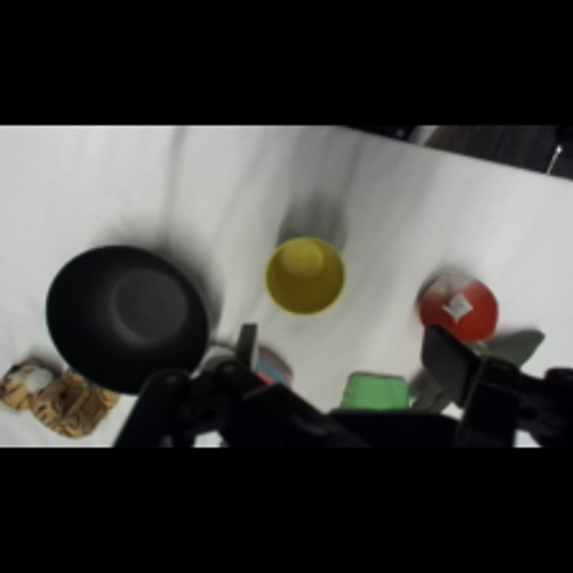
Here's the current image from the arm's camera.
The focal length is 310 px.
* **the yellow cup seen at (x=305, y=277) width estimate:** 85 mm
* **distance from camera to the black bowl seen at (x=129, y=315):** 393 mm
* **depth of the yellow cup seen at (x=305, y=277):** 377 mm
